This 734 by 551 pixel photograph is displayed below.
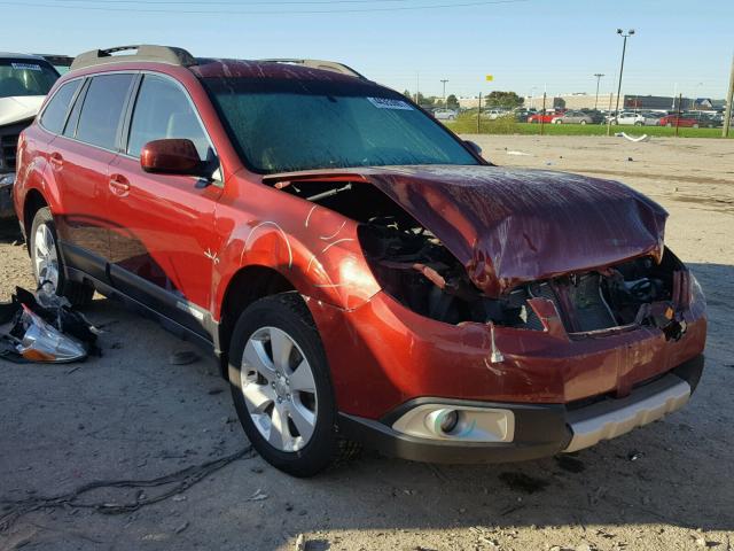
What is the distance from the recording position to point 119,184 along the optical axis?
4289mm

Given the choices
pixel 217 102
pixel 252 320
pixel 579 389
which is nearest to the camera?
pixel 579 389

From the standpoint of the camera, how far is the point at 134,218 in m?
4.16

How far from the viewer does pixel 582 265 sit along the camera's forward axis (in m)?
2.91

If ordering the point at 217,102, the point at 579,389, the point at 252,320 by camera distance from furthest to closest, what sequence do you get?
the point at 217,102 > the point at 252,320 > the point at 579,389

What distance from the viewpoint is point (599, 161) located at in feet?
66.4

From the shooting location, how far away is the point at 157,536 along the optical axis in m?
2.76

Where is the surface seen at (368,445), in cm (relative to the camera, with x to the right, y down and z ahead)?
(1, 67, 277)

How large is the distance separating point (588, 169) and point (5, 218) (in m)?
13.6

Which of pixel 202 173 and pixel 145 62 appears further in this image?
pixel 145 62

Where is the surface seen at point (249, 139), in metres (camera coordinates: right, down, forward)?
(-0.62, -0.72, 3.72)

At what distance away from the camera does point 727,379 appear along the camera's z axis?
441cm

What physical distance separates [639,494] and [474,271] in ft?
4.48

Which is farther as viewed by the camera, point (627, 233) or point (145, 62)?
point (145, 62)

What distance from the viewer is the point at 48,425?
145 inches

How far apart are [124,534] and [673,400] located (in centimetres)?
232

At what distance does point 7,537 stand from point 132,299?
192 cm

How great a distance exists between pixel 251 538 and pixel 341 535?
35cm

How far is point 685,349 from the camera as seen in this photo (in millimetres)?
3131

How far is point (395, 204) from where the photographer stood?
11.2ft

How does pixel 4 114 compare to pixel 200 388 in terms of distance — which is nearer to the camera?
pixel 200 388

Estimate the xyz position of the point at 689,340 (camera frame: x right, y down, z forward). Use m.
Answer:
(1.44, 0.29, 3.15)

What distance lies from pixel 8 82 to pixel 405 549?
335 inches
